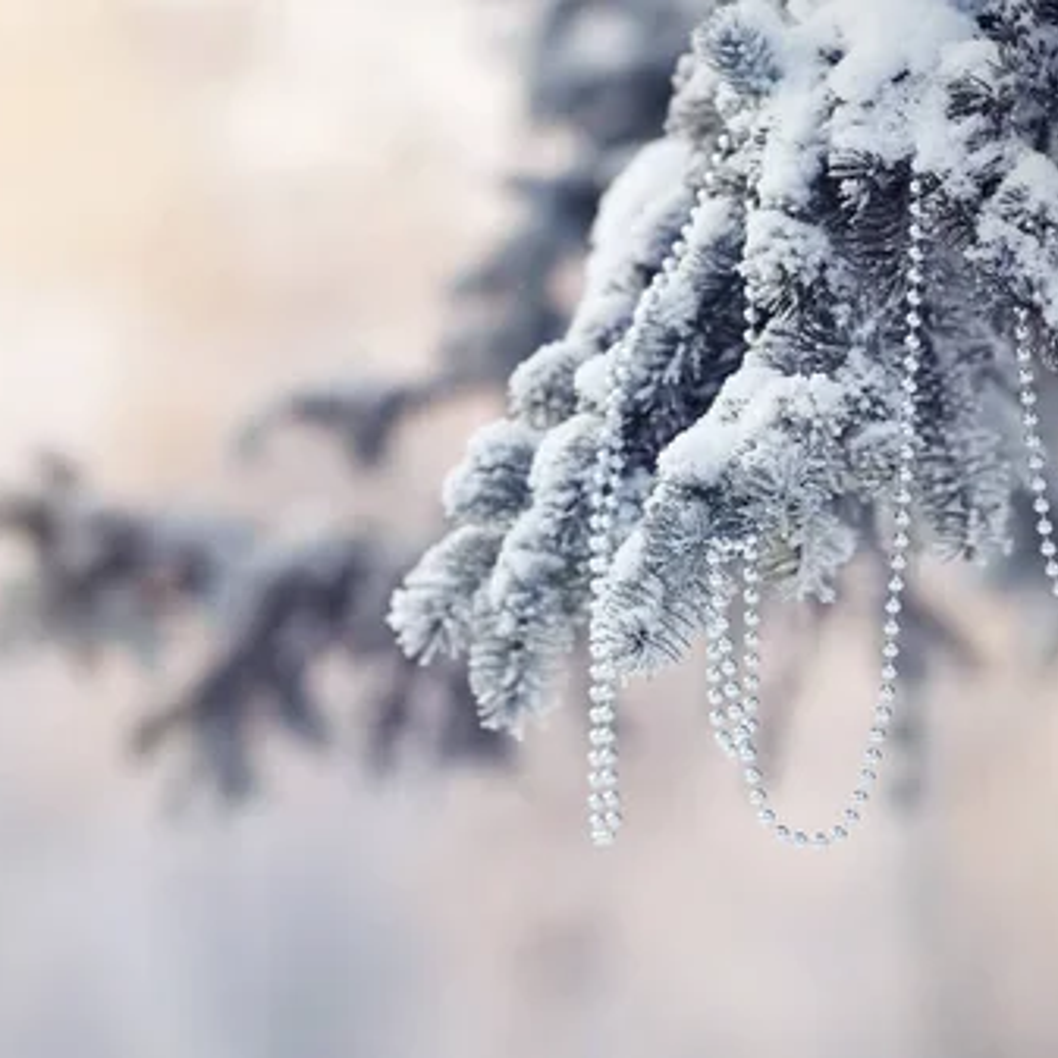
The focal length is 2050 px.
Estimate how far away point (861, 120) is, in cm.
62.5
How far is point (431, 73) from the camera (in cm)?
93.1
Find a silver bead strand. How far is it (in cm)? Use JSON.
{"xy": [607, 541], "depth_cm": 65.9}
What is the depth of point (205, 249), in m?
0.92
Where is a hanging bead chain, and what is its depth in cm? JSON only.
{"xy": [742, 560], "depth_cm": 66.4}
